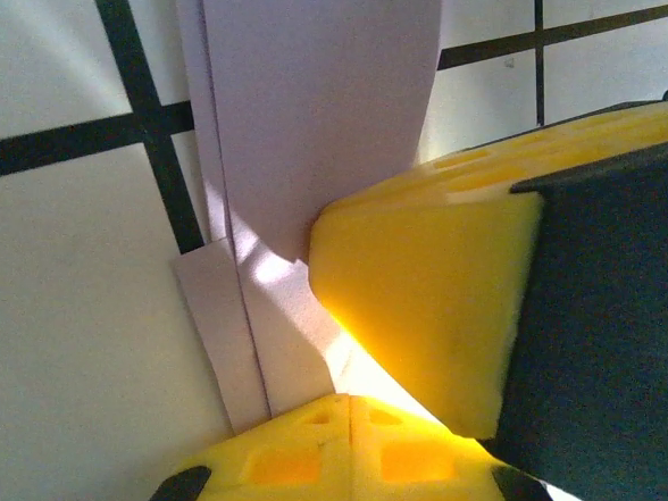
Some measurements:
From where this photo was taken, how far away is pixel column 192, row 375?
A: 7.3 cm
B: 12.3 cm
A: 7.3 cm
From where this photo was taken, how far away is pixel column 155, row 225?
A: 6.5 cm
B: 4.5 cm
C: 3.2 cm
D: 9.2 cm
A: 6.5 cm
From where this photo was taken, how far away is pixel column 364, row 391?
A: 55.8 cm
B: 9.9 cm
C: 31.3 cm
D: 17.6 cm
B: 9.9 cm
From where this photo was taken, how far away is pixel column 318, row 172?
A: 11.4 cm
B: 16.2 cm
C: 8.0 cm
C: 8.0 cm
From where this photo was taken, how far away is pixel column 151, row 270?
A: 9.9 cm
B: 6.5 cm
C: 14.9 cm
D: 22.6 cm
B: 6.5 cm
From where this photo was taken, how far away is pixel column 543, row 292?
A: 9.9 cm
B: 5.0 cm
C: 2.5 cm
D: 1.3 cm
B: 5.0 cm
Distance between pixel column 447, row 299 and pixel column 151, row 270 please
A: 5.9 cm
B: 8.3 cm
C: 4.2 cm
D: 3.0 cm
C: 4.2 cm
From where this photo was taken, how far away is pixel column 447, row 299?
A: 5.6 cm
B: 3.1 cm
A: 5.6 cm
